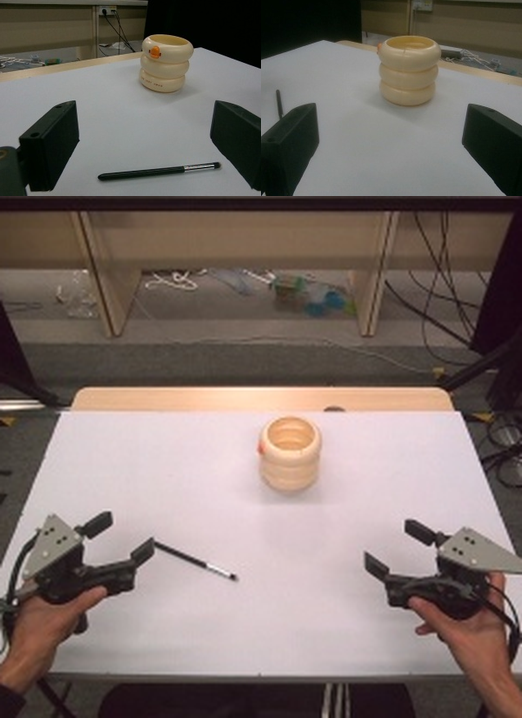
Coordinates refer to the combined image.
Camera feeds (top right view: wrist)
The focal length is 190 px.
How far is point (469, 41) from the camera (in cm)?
151.4
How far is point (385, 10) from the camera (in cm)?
178.5
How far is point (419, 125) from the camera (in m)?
0.29
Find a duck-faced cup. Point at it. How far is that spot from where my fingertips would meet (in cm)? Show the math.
Where the fingertips would meet: at (387, 111), depth ≈ 11.2 cm
Duck-faced cup: at (409, 70), depth ≈ 29.2 cm
Forward = object depth - fingertip depth = 29.2 - 11.2 = 18.0 cm
Right of the fingertips ≈ 4.7 cm
Down from the fingertips ≈ -5.3 cm
Straight-line distance = sqrt(forward^2 + right^2 + down^2) = sqrt(18.0^2 + 4.7^2 + (-5.3)^2) = 19.3 cm
